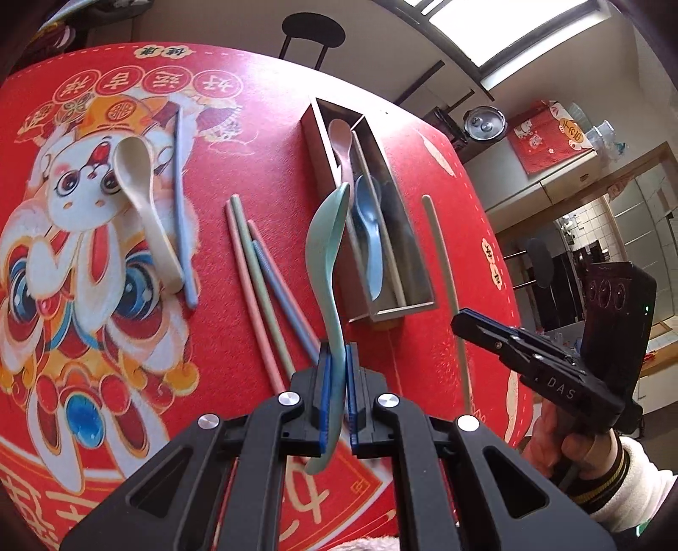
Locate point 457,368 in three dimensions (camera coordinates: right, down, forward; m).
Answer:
(0.159, 0.115, 0.307)

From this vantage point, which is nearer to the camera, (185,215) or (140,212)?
(140,212)

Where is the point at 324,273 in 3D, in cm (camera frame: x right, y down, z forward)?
(-0.5, -0.4, 11.4)

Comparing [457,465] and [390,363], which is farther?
[390,363]

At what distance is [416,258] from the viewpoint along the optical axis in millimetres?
271

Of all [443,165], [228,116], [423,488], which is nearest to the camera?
[423,488]

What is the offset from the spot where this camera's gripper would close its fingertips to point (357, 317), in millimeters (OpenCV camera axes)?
(18, -4, 95)

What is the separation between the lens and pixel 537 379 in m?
0.111

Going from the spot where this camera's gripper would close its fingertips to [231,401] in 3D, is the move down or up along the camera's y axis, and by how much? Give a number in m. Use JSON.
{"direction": "down", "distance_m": 0.050}

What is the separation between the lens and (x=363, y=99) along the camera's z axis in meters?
0.424

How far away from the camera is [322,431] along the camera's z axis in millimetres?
70

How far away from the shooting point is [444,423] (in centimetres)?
6.9

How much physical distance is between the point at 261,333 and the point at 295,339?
0.101 feet

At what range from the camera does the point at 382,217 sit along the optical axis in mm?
301

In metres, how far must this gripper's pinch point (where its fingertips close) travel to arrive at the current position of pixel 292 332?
0.084

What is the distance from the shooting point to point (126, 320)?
138mm

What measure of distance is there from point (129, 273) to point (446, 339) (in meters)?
0.346

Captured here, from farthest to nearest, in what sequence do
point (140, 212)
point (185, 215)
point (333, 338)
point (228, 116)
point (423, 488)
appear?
point (228, 116) > point (185, 215) > point (140, 212) > point (333, 338) > point (423, 488)

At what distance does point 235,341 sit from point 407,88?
5.049ft

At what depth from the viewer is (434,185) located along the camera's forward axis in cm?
44.1

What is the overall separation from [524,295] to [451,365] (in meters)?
3.340

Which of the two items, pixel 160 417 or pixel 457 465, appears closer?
pixel 457 465

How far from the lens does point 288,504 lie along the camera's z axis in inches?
5.91

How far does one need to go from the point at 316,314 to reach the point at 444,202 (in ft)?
1.153

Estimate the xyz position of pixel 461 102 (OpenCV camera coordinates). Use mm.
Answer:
(783, -1133, 1217)

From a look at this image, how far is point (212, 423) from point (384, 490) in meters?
0.228

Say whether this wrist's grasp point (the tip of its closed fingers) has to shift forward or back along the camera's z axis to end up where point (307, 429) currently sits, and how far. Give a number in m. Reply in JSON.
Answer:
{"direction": "back", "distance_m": 0.061}
